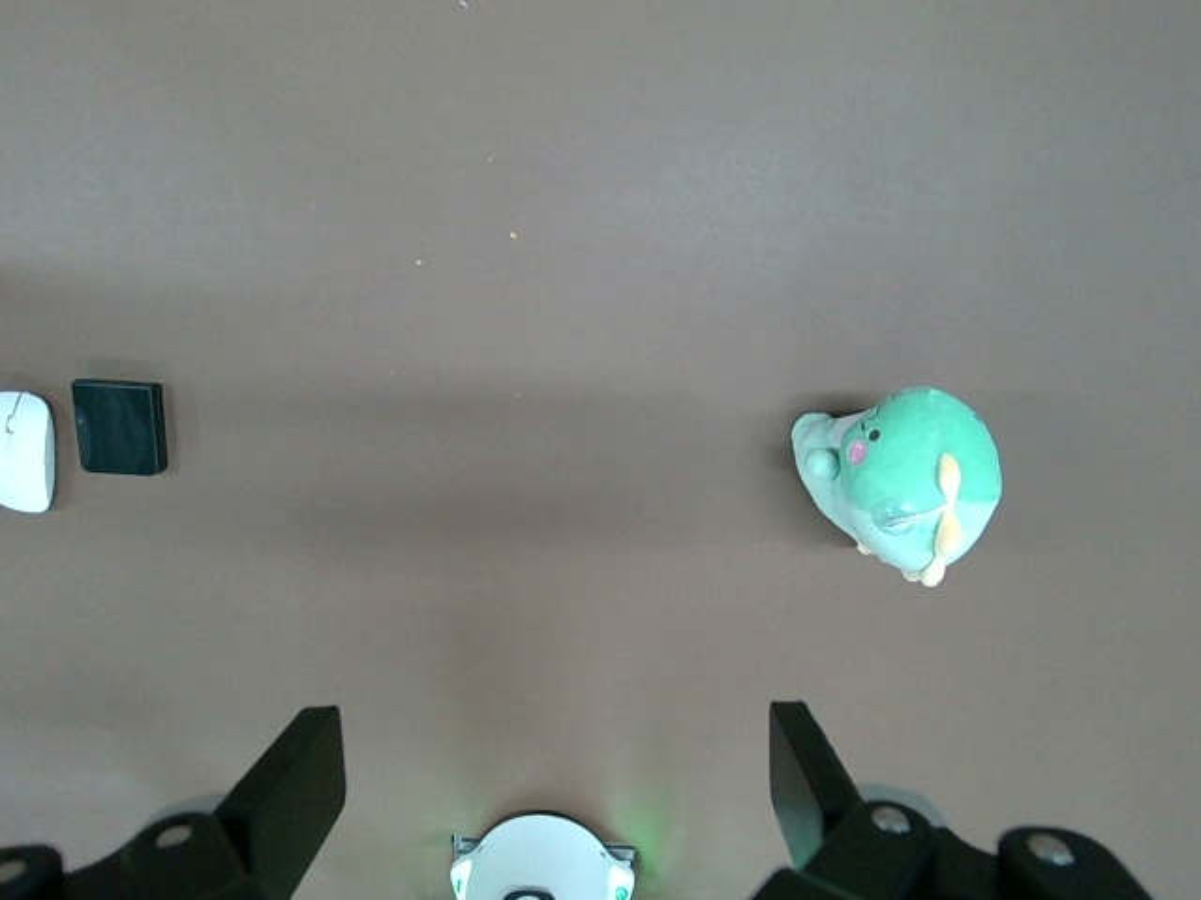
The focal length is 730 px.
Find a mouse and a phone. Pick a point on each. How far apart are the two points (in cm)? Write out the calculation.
Mouse: pixel (23, 452), depth: about 63.9 cm
Phone: pixel (119, 424), depth: about 64.0 cm
Gap across the image: about 8.8 cm
Depth gap = 64.0 - 63.9 = 0.1 cm
Straight-line distance = sqrt(gap across the image^2 + depth gap^2) = sqrt(8.8^2 + 0.1^2) = 8.8 cm
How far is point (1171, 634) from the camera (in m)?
0.66
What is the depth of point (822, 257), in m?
0.60
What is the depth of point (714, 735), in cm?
70.9
